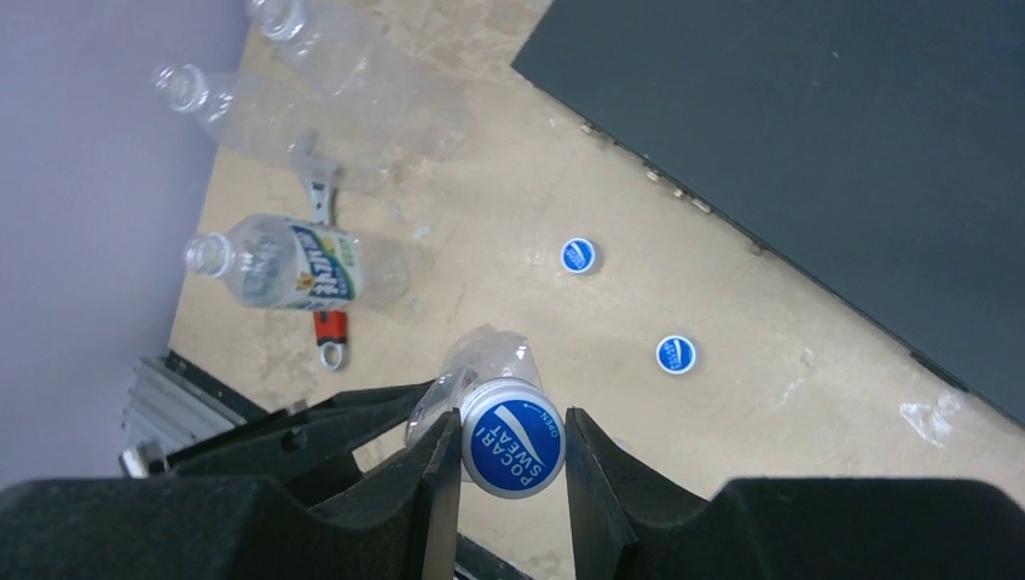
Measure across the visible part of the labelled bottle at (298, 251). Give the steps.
Real span ≈ 6.7 cm
Edge pixels: (296, 308), (300, 221)
Apparent span = √((300 - 296)² + (308 - 221)²) = 87 px
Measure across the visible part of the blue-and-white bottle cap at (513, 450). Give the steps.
Real span ≈ 3.0 cm
Edge pixels: (511, 377), (515, 498)
Apparent span = √((515 - 511)² + (498 - 377)²) = 121 px
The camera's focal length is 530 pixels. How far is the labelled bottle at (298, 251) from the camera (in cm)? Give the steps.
Depth = focal length × real span / apparent span = 530 × 6.7 / 87 = 40.8 cm
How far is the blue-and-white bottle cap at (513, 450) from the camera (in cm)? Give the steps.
Depth = focal length × real span / apparent span = 530 × 3.0 / 121 = 13.1 cm
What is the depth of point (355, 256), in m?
0.448
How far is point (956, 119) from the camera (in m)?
0.304
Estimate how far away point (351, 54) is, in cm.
35.6
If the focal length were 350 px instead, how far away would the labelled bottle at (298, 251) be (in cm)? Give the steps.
Depth = focal length × real span / apparent span = 350 × 6.7 / 87 = 27.0 cm
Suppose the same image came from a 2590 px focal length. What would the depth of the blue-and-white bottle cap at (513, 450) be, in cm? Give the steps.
Depth = focal length × real span / apparent span = 2590 × 3.0 / 121 = 64.2 cm
